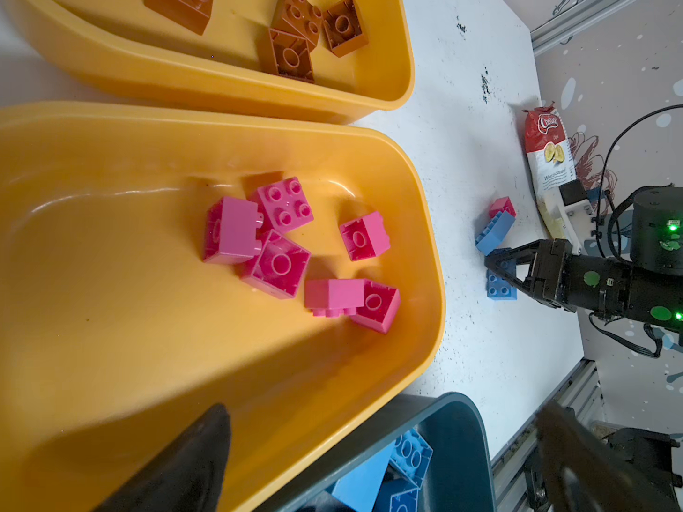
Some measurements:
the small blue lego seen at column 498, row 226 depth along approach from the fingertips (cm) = 32.5
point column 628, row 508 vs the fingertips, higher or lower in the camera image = lower
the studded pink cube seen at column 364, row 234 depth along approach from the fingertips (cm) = 16.6
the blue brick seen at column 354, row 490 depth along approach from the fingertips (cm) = 5.1
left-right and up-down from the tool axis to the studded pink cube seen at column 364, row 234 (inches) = left by 0.6, down by 1.0
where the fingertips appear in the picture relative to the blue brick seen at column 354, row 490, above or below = above
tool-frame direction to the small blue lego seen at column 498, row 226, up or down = down
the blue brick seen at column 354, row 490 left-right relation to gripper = left
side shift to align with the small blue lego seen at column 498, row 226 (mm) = right by 158
